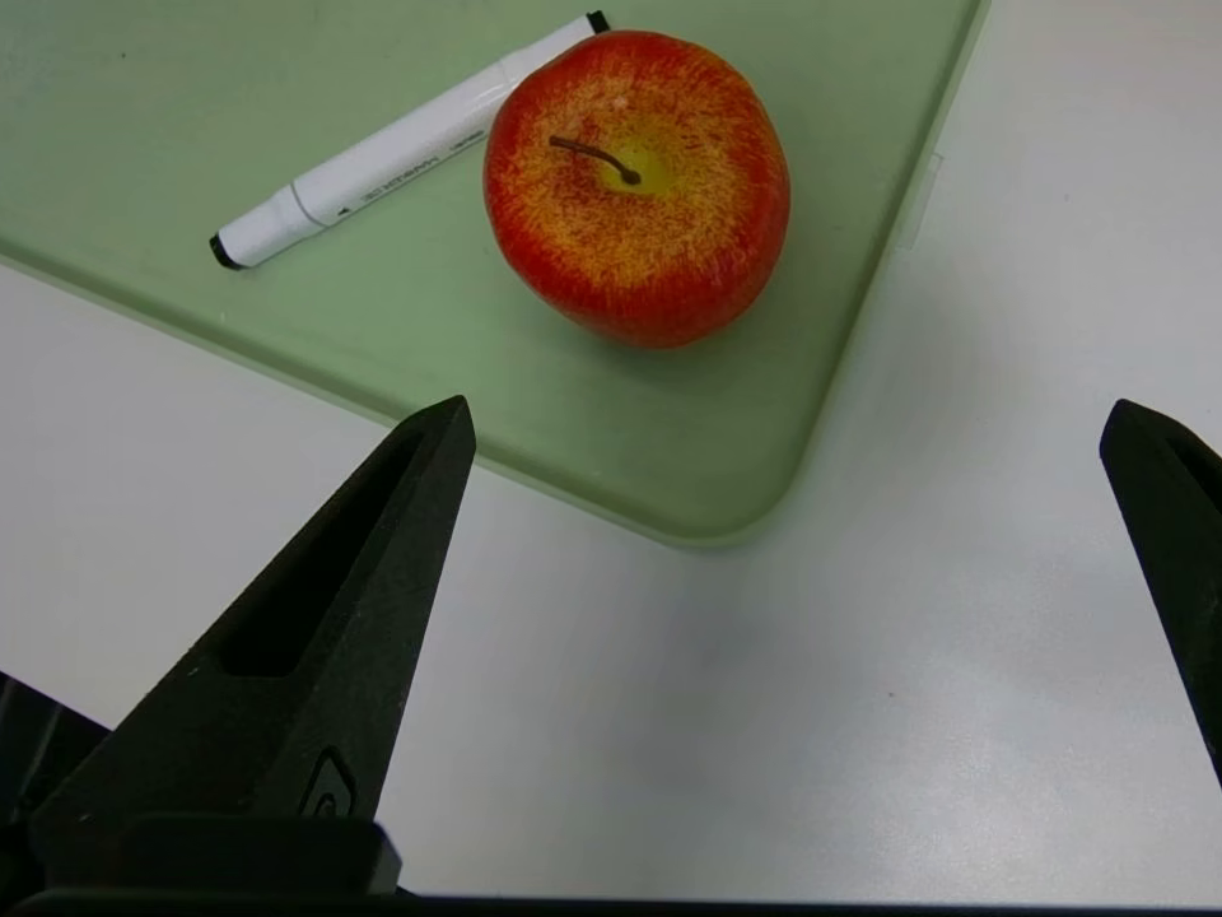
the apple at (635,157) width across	7.1cm
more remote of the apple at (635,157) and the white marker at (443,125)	the white marker
